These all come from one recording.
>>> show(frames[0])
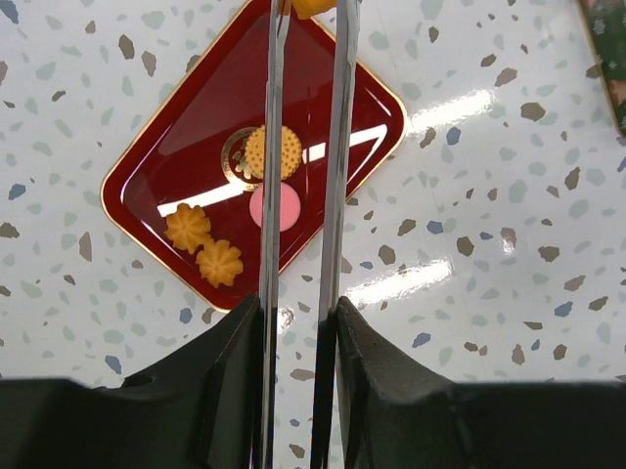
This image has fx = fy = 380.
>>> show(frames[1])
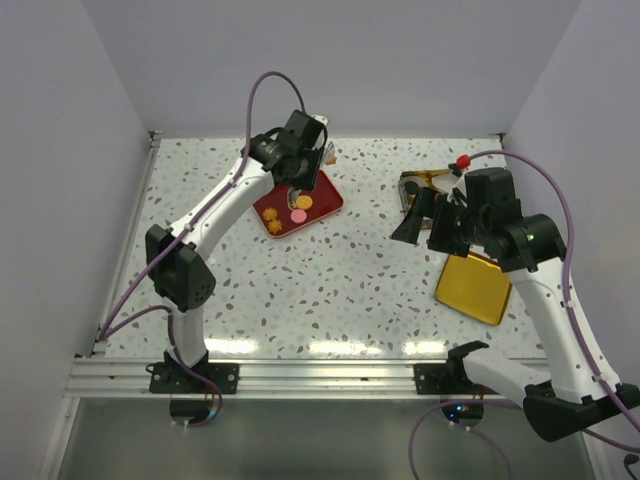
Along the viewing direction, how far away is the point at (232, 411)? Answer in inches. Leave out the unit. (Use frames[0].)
3.2
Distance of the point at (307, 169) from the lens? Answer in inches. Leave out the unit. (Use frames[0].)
13.2
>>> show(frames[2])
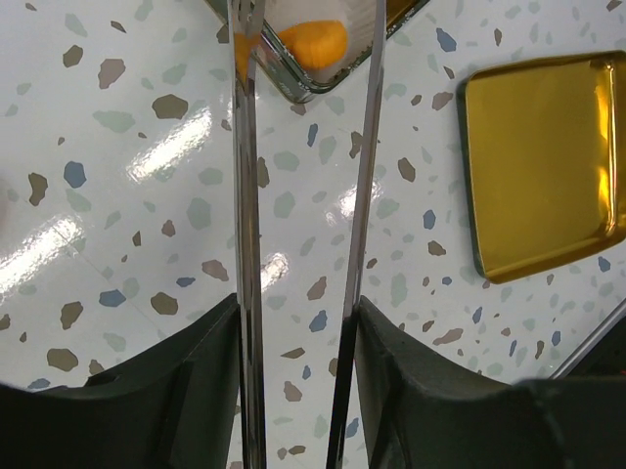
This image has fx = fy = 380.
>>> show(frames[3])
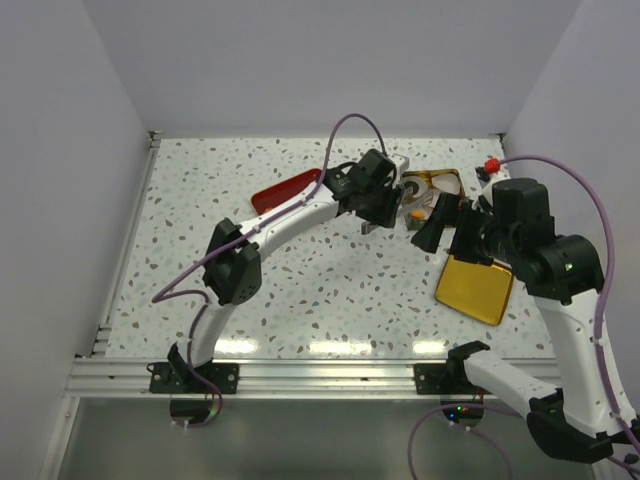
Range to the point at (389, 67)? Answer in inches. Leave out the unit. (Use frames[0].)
12.8
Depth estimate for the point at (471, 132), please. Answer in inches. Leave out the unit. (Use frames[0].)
13.0
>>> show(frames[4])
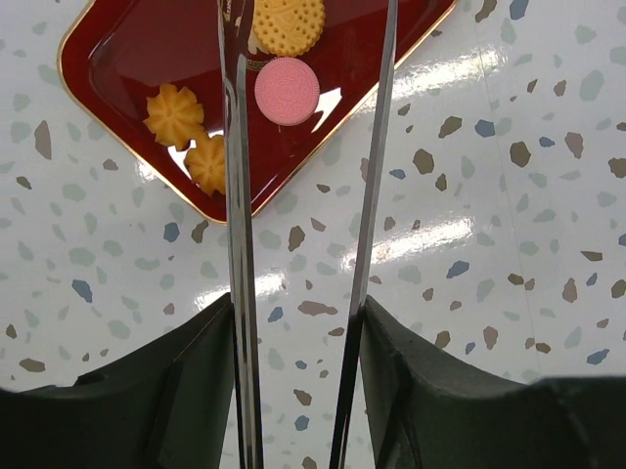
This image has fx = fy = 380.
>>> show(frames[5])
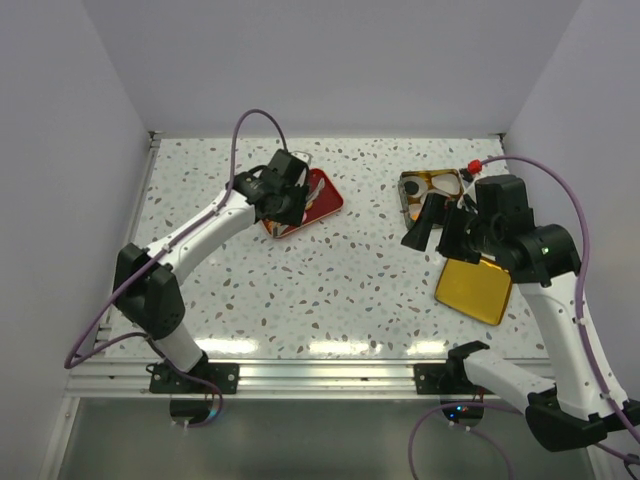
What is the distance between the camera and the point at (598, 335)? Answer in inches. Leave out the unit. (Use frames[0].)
14.0
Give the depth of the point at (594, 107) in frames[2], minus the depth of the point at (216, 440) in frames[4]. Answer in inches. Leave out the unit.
9.3
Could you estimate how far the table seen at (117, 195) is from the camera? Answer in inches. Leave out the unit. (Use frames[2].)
9.4
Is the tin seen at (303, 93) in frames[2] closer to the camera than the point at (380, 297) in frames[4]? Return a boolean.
True
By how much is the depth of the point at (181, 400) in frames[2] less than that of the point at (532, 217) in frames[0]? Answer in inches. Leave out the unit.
10.5
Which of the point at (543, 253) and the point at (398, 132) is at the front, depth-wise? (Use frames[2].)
point at (398, 132)
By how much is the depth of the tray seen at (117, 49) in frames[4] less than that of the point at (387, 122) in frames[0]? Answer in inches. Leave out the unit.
2.6
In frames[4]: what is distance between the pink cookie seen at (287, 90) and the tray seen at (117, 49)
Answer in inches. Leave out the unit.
4.8
